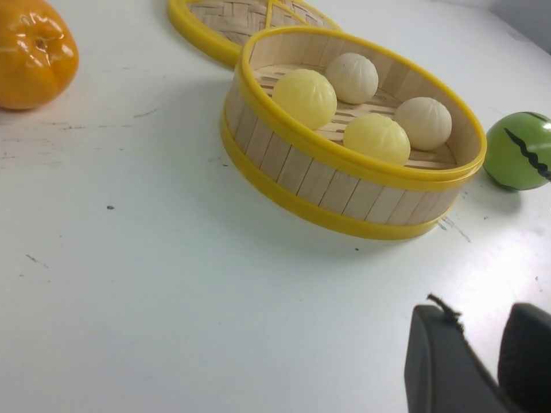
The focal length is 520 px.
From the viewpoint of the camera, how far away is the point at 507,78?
0.837 meters

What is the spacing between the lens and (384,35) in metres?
0.785

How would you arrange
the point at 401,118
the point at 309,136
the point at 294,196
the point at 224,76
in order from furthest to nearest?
the point at 224,76, the point at 401,118, the point at 294,196, the point at 309,136

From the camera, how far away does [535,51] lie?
103.1cm

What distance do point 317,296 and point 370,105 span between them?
24.2 centimetres

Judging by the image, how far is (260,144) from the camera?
0.385 meters

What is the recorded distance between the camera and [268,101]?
0.368 meters

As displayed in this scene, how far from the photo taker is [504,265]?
430 millimetres

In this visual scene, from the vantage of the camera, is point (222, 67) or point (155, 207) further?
point (222, 67)

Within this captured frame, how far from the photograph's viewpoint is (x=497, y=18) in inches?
45.05

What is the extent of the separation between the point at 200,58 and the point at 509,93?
49.4 centimetres

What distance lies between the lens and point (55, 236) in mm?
302

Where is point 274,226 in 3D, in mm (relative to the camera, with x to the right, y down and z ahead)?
(-1, 15, 372)

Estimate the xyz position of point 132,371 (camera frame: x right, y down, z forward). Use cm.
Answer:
(-7.1, 8.1, 25.5)

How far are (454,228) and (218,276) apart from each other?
231mm

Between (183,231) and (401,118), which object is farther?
(401,118)

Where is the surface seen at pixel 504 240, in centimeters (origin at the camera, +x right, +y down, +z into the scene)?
(20.2, 3.0, 46.1)

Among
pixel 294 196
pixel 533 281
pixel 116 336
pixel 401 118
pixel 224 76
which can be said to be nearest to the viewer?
pixel 116 336

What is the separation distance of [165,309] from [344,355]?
10.8 centimetres

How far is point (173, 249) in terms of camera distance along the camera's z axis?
324 millimetres

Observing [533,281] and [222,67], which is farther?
[222,67]

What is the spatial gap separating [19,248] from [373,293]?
0.221 meters

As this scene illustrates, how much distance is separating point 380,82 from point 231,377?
361mm
